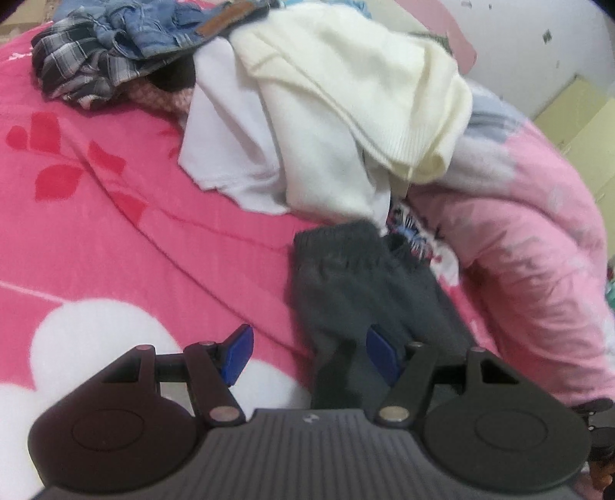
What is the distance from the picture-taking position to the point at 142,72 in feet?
0.70

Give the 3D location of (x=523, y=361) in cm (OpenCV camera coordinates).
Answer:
(34.1, 15.0, 34.4)

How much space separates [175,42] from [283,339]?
307 mm

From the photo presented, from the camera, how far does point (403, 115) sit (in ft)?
1.08

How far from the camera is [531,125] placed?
0.34 metres

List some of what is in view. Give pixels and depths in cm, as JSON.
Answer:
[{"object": "pink bed", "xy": [115, 231], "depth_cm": 18.2}]

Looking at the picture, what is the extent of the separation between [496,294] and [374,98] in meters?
0.35

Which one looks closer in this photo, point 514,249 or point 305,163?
point 305,163

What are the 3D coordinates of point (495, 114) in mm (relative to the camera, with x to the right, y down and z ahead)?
(302, -245, 344)

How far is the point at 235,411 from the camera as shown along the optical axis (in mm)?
62

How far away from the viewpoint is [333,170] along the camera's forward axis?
280mm

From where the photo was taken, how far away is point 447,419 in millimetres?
55

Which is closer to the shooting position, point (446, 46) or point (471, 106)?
point (471, 106)

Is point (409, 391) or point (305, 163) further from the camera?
point (305, 163)

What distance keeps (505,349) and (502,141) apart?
1.095ft

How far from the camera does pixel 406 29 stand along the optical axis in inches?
33.31

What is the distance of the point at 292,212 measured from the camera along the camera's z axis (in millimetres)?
294

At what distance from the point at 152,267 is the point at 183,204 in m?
0.07
